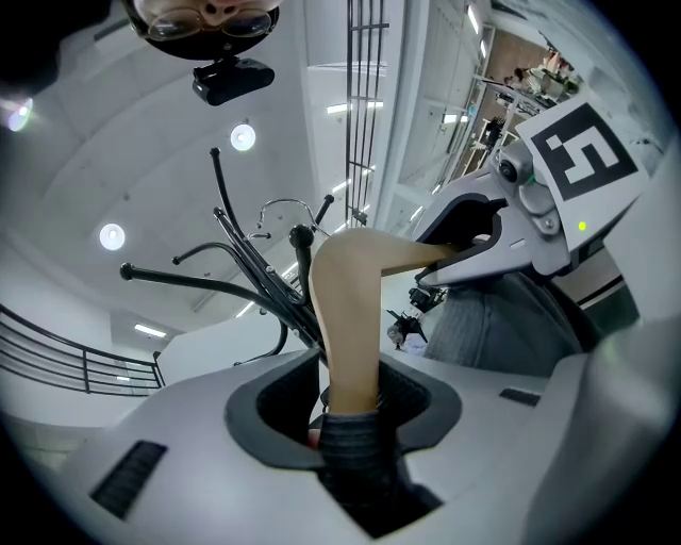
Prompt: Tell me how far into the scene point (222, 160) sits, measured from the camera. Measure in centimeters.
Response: 288.8

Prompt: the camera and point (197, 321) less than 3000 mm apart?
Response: no

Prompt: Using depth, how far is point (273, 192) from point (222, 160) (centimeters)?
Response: 184.9

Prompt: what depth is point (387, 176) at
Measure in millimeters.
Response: 2856

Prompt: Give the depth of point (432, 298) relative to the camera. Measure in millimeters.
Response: 5260

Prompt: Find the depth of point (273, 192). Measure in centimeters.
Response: 458.3

